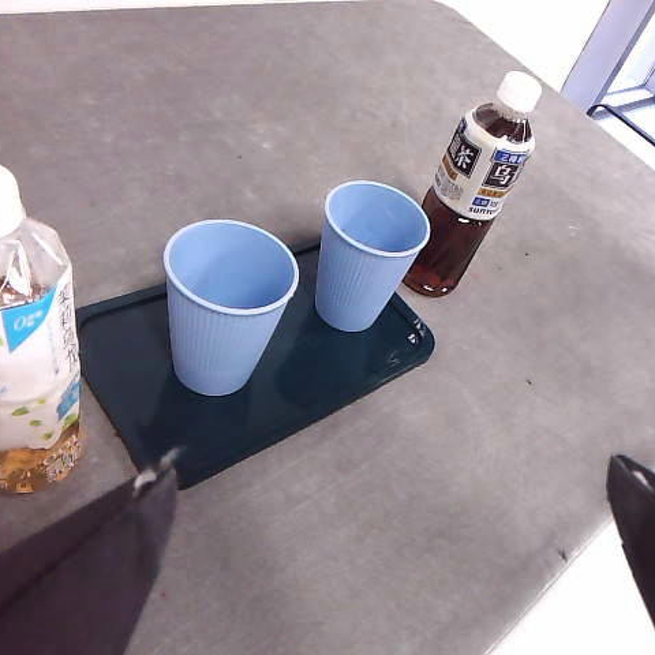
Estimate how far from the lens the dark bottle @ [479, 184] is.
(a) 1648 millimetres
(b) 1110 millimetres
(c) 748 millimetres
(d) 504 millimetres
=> (d) 504 millimetres
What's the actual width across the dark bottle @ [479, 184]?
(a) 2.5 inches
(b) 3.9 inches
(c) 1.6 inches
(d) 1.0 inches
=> (a) 2.5 inches
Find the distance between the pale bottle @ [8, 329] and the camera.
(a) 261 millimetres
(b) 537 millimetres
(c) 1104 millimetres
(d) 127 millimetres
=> (a) 261 millimetres
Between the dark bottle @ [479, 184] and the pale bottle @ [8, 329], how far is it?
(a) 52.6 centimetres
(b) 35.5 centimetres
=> (b) 35.5 centimetres
